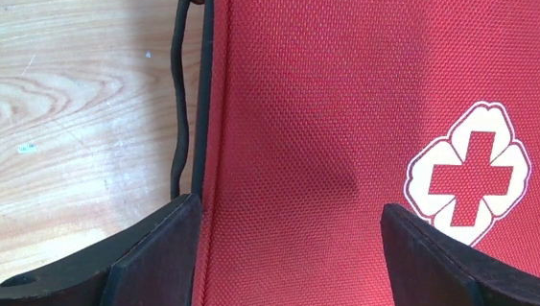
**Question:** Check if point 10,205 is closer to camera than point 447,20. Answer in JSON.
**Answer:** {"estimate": false}

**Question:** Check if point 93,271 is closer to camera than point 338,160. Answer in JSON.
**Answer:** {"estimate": true}

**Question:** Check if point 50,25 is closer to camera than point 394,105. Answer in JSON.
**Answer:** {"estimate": false}

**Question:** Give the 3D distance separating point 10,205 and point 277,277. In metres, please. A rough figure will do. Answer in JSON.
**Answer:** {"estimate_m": 0.17}

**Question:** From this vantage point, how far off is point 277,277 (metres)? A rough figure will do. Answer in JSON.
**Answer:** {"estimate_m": 0.16}

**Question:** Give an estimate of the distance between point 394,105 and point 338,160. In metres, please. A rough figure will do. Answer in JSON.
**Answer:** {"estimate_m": 0.03}

